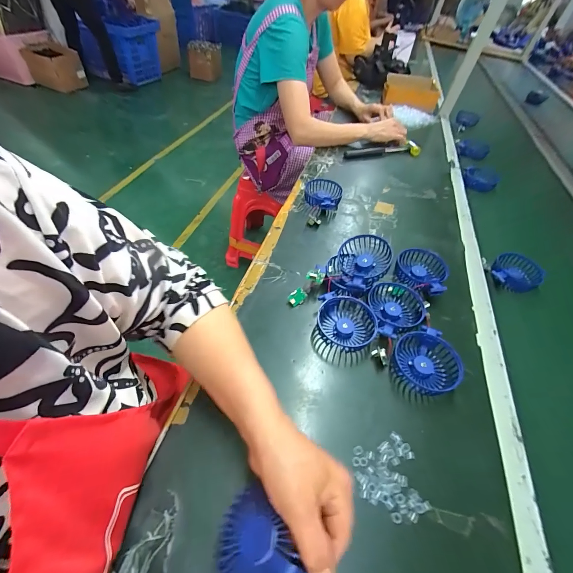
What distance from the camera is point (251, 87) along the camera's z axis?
89.1 centimetres

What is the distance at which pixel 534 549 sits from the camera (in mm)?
303

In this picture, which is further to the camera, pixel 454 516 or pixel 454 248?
pixel 454 248

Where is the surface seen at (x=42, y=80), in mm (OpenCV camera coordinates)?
(-1694, -1432, 2017)

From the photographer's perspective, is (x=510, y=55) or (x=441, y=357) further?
(x=510, y=55)

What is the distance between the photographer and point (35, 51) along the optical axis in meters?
1.849

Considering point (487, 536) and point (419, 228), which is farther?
point (419, 228)

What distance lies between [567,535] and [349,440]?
1.810 ft

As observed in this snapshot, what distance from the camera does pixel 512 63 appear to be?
79.20 inches

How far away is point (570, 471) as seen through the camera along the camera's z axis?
591 mm

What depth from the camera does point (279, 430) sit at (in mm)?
254

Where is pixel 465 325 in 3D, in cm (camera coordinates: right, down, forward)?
(29.3, 6.3, 47.6)

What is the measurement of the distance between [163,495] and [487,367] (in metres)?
0.459

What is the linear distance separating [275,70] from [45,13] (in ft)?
6.853

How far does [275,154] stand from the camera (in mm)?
987

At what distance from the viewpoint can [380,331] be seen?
430 mm

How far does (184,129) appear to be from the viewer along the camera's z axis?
2.129m

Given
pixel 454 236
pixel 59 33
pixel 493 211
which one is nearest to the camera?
pixel 454 236

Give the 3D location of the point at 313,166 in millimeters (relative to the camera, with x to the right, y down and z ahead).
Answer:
(72, -324, 784)

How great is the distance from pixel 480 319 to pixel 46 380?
0.566 metres

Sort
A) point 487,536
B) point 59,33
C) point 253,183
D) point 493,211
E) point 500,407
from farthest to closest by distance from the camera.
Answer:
point 59,33, point 253,183, point 493,211, point 500,407, point 487,536

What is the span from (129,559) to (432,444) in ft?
1.135

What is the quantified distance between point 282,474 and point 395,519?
0.165 meters
